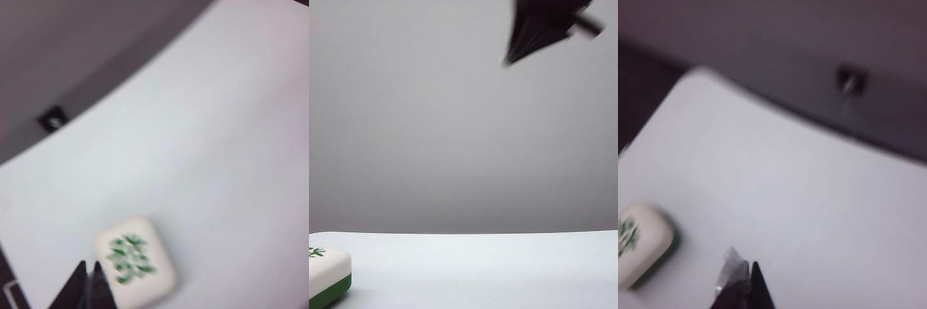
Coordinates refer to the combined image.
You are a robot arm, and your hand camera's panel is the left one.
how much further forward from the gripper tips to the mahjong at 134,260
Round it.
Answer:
Still 19 cm.
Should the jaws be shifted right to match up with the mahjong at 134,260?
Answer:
Yes.
